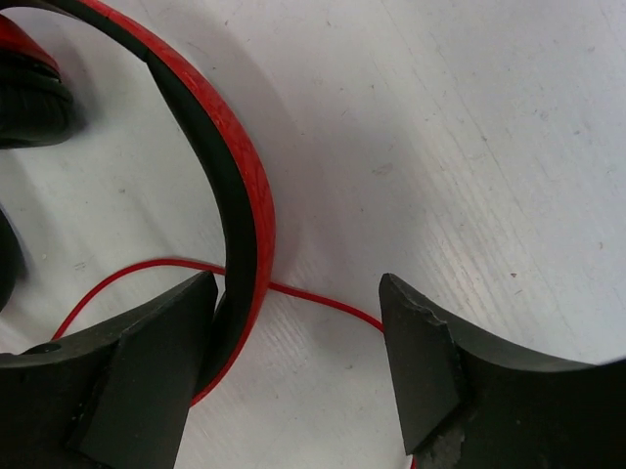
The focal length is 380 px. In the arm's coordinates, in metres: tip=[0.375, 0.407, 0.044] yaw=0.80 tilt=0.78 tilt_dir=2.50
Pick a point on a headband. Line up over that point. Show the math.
Headband: pixel (256, 195)
Going straight down, the gripper lands at: (305, 271)
Offset right in the image: about -0.010 m
Offset up in the image: about 0.033 m
Image right, in the arm's axes = (cos(yaw), sin(yaw)) = (cos(0.80), sin(0.80)) = (0.697, 0.717)
Image up, in the arm's axes = (-sin(yaw), cos(yaw)) = (-0.717, 0.697)
Move = offset right * image right + offset up * image up = -0.010 * (0.697, 0.717) + 0.033 * (-0.717, 0.697) = (-0.031, 0.016) m
Target = tip + move = (0.375, 0.407) + (-0.031, 0.016) = (0.344, 0.423) m
Distance to move = sqrt((-0.031)^2 + 0.016^2) = 0.035 m
Lined up to begin with (within 0.02 m)? 0.035 >= 0.02, so no
